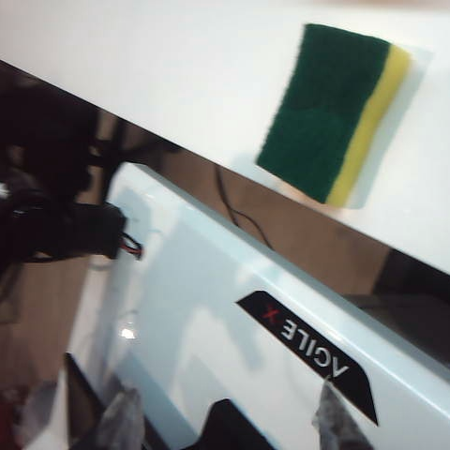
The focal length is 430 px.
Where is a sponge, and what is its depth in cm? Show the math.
Position in the image: (338, 112)
Edge pixels: (303, 194), (361, 35)
Apparent size = √((361 - 303)² + (194 - 35)²) = 169 px
Real size ≈ 10.1 cm
Distance = focal length · real size / apparent size = 430 · 10.1 / 169 = 25.7 cm
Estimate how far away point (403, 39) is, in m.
0.265
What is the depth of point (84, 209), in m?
0.475
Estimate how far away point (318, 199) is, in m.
0.273
